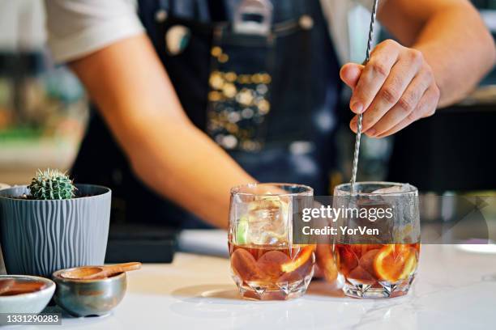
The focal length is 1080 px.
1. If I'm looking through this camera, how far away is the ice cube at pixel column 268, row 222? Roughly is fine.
0.92 metres
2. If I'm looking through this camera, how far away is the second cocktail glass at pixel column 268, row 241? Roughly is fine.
0.91 metres
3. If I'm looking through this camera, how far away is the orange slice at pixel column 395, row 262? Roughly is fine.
0.91 metres
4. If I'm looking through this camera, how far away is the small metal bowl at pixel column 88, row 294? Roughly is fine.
0.87 metres
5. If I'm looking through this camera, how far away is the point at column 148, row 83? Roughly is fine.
1.31 metres
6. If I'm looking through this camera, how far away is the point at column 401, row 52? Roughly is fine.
0.92 metres
